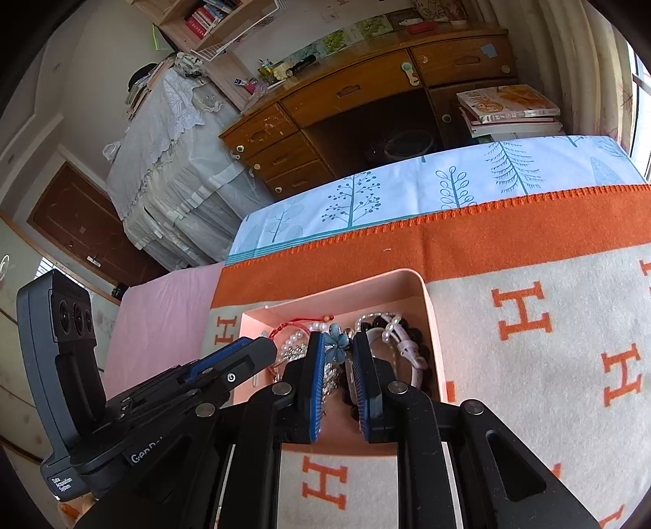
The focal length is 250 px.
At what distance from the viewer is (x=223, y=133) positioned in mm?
853

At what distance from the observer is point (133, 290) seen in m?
1.235

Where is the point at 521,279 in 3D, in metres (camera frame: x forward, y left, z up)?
(0.164, -0.152, 0.000)

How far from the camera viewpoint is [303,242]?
32.1 centimetres

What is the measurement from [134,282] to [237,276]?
301.2 cm

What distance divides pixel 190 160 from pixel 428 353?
1.215 meters

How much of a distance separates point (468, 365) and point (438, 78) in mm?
831

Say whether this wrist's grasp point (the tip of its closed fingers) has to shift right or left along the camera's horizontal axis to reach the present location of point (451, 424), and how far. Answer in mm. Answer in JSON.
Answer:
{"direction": "right", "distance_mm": 35}

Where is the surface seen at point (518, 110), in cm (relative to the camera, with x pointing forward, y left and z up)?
(35.3, -41.8, 38.7)

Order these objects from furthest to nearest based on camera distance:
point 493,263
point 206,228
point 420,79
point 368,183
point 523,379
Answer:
point 206,228 → point 420,79 → point 368,183 → point 493,263 → point 523,379

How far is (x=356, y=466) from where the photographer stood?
0.162 m

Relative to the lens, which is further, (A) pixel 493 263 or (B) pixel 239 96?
(B) pixel 239 96

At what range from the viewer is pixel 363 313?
220 millimetres

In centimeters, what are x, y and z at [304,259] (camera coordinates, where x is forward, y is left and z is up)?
(30.1, 3.8, 2.5)

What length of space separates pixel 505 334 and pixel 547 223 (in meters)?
0.116

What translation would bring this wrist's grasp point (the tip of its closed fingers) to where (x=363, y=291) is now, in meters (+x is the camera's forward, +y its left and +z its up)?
(0.069, -0.021, 0.027)

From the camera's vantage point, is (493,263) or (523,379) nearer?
(523,379)

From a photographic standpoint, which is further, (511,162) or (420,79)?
(420,79)

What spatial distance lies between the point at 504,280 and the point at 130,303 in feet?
5.696

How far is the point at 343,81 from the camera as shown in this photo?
2.067 feet

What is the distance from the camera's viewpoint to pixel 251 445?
0.169 ft

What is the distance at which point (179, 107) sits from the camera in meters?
0.785

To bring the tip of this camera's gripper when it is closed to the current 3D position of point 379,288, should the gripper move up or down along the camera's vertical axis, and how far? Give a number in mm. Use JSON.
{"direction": "up", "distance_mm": 30}

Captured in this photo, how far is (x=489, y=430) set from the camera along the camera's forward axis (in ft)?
0.169

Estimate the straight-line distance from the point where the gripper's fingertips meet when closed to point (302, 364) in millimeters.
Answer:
38

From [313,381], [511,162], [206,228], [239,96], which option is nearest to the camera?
[313,381]

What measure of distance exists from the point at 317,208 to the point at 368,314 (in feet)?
0.625
